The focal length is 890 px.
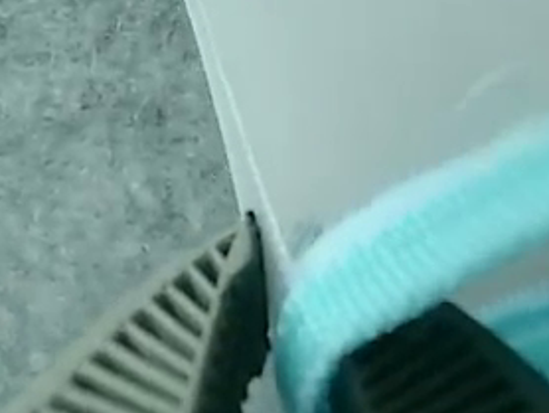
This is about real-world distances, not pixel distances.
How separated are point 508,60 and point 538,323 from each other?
0.264 ft

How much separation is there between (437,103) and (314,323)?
9.0cm

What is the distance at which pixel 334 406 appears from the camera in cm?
10.5

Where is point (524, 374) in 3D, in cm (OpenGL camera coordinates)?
(2.6, -1.8, -9.3)

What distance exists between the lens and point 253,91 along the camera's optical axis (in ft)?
0.62

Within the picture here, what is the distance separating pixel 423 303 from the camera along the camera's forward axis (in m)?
0.10

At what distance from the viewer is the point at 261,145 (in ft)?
0.59

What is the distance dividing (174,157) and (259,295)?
92 millimetres

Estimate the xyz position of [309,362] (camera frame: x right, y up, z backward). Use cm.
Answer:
(0.4, -1.8, -10.4)

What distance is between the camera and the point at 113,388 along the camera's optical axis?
0.10 metres

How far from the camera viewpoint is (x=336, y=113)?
18.2cm

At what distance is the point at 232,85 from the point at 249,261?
7.7cm

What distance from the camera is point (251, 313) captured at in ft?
0.39

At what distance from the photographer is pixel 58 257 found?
20.5 cm

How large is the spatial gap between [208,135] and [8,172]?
46 mm

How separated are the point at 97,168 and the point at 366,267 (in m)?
0.12

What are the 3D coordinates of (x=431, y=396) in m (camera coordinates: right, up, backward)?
(0.016, -0.019, -0.092)

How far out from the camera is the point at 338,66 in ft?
0.62
